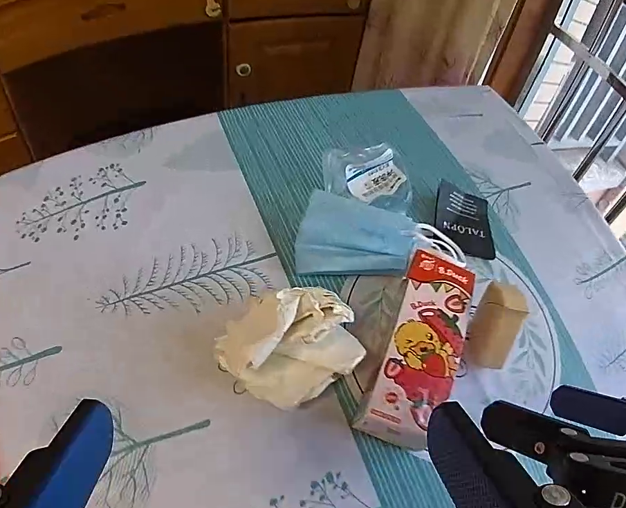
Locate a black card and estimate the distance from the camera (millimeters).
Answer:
(462, 229), 382 millimeters

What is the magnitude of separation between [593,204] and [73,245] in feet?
1.924

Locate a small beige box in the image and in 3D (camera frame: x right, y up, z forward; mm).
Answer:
(500,325), at (137, -49, 285)

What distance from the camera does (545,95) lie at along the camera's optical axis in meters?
0.910

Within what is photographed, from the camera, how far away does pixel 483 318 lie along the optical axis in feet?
0.968

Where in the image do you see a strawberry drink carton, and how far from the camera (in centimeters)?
[417, 353], 27.1 centimeters

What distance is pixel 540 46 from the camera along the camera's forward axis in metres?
0.758

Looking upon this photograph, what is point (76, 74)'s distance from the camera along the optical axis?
0.751 meters

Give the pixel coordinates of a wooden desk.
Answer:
(113, 7)

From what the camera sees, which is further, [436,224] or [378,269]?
[436,224]

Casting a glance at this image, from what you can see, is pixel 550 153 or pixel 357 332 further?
pixel 550 153

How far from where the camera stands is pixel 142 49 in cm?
77.9

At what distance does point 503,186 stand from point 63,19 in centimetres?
81.6

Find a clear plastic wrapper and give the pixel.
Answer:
(365, 177)

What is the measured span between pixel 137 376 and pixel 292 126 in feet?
0.972

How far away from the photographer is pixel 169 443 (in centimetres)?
25.1

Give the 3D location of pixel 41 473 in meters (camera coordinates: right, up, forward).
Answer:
(-0.057, -0.046, 0.068)

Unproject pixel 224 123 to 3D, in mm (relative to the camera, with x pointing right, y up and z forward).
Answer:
(-91, 141, 433)

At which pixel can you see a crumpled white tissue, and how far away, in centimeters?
(292, 346), 26.2 centimeters

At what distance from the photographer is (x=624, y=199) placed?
684mm

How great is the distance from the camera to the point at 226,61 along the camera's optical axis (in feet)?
2.932

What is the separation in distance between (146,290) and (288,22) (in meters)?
0.788

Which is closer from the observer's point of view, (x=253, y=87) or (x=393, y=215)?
(x=393, y=215)
